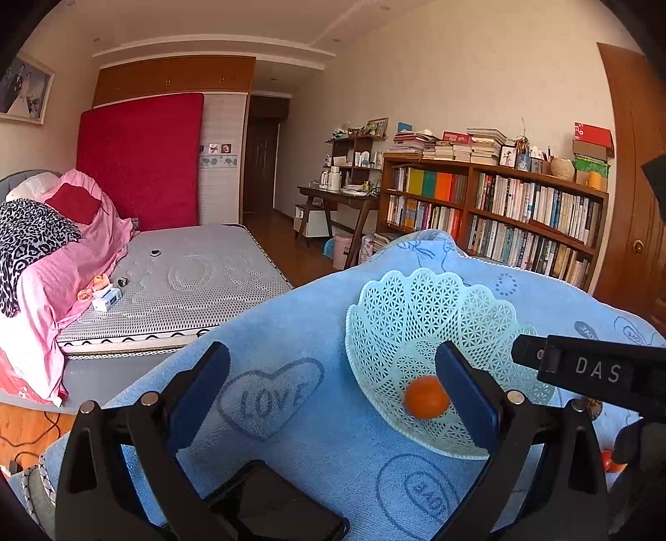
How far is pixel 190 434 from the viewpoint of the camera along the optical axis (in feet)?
0.215

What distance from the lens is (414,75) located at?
1.664m

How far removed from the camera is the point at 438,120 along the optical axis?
1.589 m

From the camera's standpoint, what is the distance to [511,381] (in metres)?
0.201

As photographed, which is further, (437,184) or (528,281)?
(437,184)

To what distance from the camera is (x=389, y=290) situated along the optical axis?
26.9 cm

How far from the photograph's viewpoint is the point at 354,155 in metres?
2.358

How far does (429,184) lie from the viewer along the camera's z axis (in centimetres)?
163.6

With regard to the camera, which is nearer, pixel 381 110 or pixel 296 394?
pixel 296 394

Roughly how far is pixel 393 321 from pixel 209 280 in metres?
1.127

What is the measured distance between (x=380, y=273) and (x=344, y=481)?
251mm

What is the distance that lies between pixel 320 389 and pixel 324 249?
2.712 meters

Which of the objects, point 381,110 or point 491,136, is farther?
point 381,110

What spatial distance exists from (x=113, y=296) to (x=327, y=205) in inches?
103.96

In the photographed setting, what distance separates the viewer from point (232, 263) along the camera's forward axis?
142.0 cm

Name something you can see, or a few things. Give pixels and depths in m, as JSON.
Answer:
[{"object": "blue LOVE-print cloth", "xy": [271, 400], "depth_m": 0.150}]

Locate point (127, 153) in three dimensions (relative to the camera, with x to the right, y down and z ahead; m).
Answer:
(-2.458, -1.449, 2.110)

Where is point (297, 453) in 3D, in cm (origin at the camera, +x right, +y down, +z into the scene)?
(-2.2, 12.3, 14.3)
